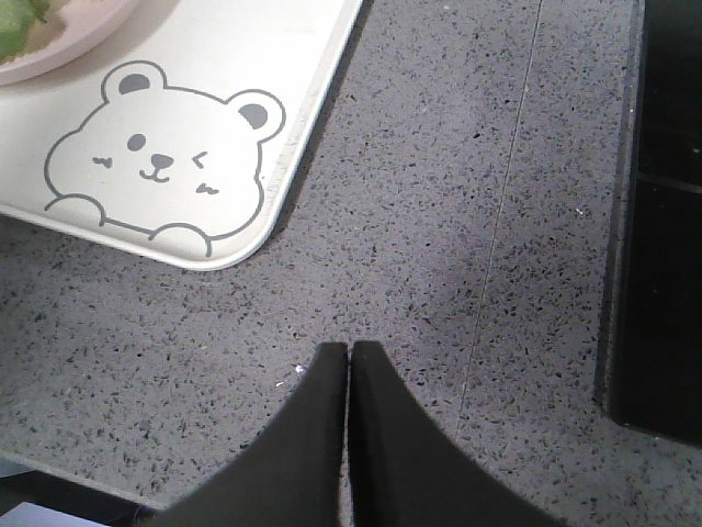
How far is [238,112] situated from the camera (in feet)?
0.957

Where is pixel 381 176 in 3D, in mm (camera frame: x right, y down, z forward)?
(16, -35, 278)

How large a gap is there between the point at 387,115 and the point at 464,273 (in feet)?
0.320

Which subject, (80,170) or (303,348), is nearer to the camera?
(303,348)

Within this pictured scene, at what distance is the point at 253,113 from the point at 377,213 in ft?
0.289

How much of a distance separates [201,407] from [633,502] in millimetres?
178

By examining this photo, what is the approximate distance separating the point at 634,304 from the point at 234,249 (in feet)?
0.605

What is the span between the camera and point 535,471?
221 millimetres

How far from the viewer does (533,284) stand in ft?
0.829

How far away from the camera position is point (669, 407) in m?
0.226

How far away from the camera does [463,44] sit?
314mm

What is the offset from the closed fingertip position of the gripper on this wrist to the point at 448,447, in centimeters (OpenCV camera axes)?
(1.4, -0.1, -4.3)

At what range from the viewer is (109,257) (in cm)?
26.0

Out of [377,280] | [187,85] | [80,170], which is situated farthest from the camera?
[187,85]

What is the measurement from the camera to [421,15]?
323 millimetres

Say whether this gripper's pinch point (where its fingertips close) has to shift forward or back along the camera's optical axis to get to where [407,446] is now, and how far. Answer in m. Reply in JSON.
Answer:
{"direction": "back", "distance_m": 0.044}

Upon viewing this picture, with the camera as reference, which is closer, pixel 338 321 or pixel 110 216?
pixel 338 321

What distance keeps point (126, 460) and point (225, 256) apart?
0.094 m

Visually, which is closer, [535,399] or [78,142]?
[535,399]

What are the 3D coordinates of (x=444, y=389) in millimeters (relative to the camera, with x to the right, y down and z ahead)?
(40, 62, 234)

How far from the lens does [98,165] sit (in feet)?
0.913

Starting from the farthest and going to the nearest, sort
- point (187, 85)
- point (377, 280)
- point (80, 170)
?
1. point (187, 85)
2. point (80, 170)
3. point (377, 280)

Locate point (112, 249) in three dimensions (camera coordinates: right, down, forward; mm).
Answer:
(-114, 2, 262)

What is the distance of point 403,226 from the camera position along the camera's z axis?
266mm

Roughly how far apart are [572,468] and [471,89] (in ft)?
0.636

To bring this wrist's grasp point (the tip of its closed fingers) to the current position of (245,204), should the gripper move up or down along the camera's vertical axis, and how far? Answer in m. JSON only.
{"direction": "up", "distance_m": 0.050}

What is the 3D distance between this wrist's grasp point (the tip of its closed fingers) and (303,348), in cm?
12.4
